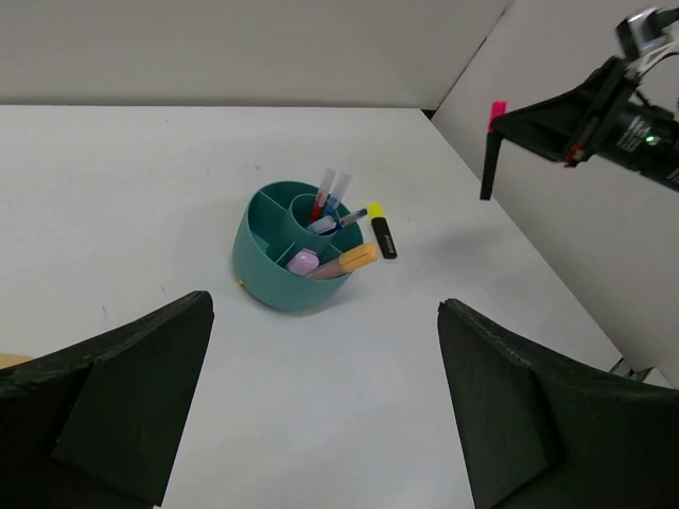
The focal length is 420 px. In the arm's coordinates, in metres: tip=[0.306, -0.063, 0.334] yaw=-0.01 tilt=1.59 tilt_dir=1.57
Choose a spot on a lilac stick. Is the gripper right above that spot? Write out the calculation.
Lilac stick: pixel (305, 262)
Going straight down, the gripper lands at: (189, 488)
Gap right in the image ~ 0.050 m
Gap up in the image ~ 0.181 m
Image right, in the arm's axes = (cos(yaw), sin(yaw)) = (cos(-0.01), sin(-0.01)) = (1.000, -0.010)
Image up, in the arm's axes = (-sin(yaw), cos(yaw)) = (0.010, 1.000)
Move = gap right * image right + gap up * image up = 0.050 * (1.000, -0.010) + 0.181 * (0.010, 1.000) = (0.052, 0.180) m
New position = tip + move = (0.306, -0.063) + (0.052, 0.180) = (0.358, 0.117) m
Distance to move = sqrt(0.052**2 + 0.180**2) = 0.187 m
Lined up (within 0.02 m)? 0.187 >= 0.02, so no
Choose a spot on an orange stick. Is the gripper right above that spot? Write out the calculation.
Orange stick: pixel (358, 258)
Going straight down, the gripper lands at: (189, 488)
Gap right in the image ~ 0.115 m
Gap up in the image ~ 0.218 m
Image right, in the arm's axes = (cos(yaw), sin(yaw)) = (cos(-0.01), sin(-0.01)) = (1.000, -0.010)
Image up, in the arm's axes = (-sin(yaw), cos(yaw)) = (0.010, 1.000)
Move = gap right * image right + gap up * image up = 0.115 * (1.000, -0.010) + 0.218 * (0.010, 1.000) = (0.117, 0.217) m
New position = tip + move = (0.306, -0.063) + (0.117, 0.217) = (0.423, 0.154) m
Distance to move = sqrt(0.117**2 + 0.217**2) = 0.247 m
Lined up (within 0.02 m)? 0.247 >= 0.02, so no
